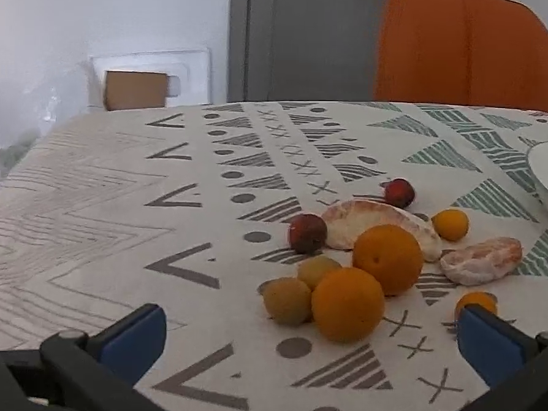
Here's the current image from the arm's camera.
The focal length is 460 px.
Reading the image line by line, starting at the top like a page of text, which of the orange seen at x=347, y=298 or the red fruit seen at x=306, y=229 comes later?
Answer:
the orange
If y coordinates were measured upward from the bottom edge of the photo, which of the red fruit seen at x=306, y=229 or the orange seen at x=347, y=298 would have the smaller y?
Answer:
the orange
